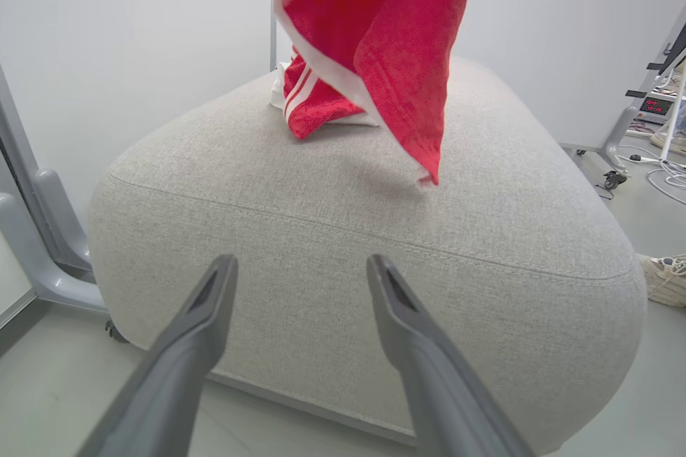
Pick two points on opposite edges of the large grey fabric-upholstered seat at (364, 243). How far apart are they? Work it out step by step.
Physical size ~ 50.5 cm
Edges: (90, 217), (639, 270)
Size in the image = sqrt((639 - 90)**2 + (270 - 217)**2) = 552 px
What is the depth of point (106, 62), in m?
0.615
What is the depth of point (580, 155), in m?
1.332
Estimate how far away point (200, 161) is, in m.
0.338
